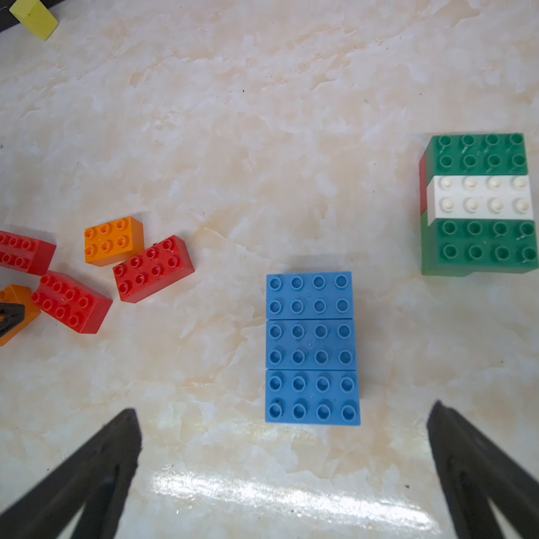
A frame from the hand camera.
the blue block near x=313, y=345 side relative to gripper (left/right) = right
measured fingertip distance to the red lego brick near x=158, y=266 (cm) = 21
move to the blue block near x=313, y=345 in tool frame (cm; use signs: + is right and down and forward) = 2, 6, 10
